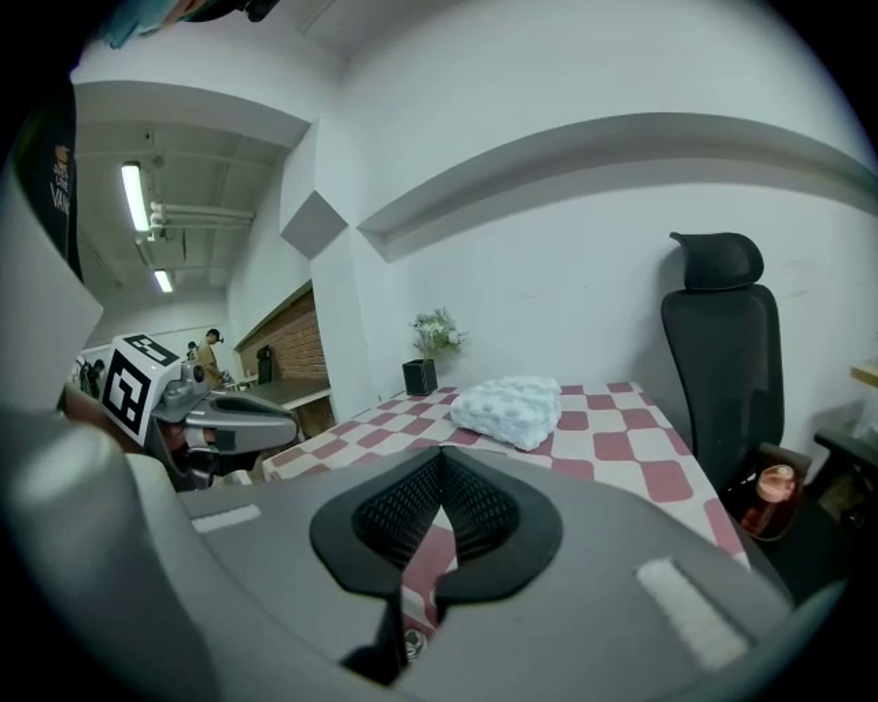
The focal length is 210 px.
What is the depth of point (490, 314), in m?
0.72
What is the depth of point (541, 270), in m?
0.60
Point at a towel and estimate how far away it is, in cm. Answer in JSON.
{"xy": [511, 407], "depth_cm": 35.0}
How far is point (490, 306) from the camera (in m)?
0.72
